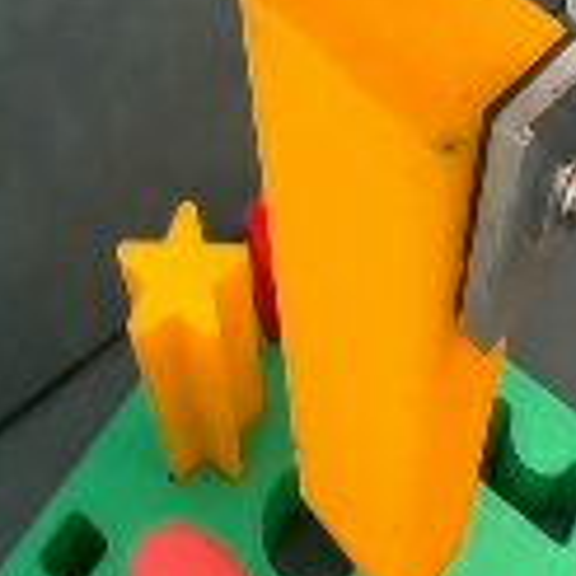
Does this frame include the board? yes
What's the depth to point column 161, row 213? Tell me briefly. The camera is 18.6 inches from point column 161, row 213.
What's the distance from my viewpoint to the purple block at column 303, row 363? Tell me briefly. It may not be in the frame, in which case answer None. None
